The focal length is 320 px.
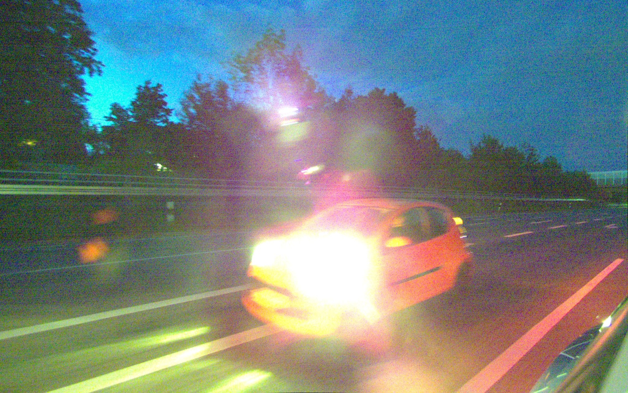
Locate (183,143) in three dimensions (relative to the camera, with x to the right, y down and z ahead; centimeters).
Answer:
(-723, -272, 1855)

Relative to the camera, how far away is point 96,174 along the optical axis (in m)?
12.0

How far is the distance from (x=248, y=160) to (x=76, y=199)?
9.10 m

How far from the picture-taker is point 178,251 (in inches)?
338

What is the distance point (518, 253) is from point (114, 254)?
10.5 meters

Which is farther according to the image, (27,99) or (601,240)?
(27,99)

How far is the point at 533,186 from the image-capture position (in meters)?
55.8

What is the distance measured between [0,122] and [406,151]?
82.9ft

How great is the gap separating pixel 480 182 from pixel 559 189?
38269 millimetres

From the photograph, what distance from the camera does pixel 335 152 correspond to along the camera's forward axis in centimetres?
2431

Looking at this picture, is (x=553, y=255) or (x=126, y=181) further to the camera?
(x=126, y=181)

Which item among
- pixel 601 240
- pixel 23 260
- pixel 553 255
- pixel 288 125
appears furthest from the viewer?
pixel 288 125

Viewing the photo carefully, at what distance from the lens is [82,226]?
10.6 m

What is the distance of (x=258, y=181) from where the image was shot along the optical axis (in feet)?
66.7

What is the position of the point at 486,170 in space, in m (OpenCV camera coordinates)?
(22.76, -2.71, 41.91)

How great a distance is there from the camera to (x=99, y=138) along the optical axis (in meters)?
35.4

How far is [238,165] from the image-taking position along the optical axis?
19.9 meters

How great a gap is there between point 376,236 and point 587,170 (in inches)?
3955

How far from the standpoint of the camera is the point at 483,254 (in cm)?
862

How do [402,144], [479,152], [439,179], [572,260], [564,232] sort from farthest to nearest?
[479,152]
[439,179]
[402,144]
[564,232]
[572,260]

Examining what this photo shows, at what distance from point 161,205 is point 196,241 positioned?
400 cm

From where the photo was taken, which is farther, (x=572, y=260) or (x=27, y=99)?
(x=27, y=99)

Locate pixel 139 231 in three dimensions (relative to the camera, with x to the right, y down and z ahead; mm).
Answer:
(-6029, 1308, 11492)
